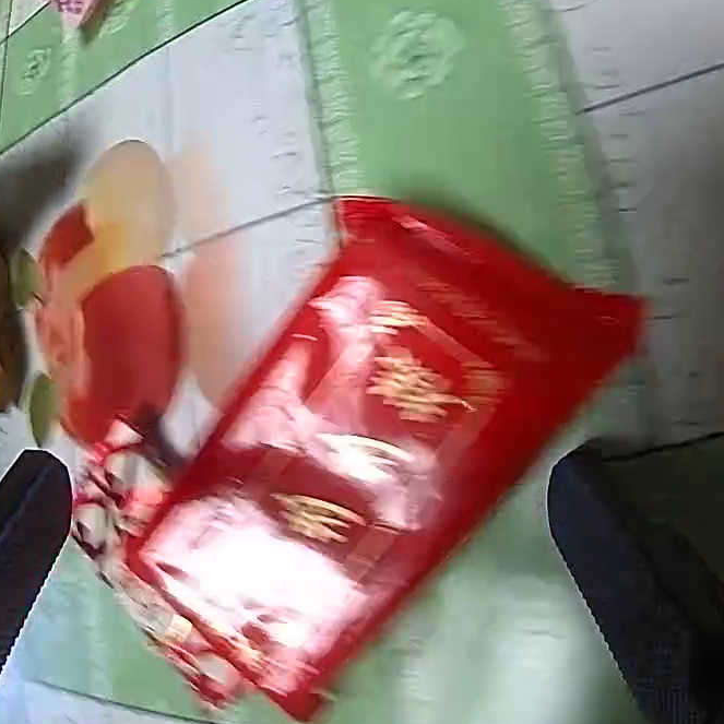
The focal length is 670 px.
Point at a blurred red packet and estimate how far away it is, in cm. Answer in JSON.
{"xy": [376, 429], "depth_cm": 11.8}
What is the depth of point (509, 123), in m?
0.133
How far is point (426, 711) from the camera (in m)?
0.117
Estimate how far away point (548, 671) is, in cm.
10.7
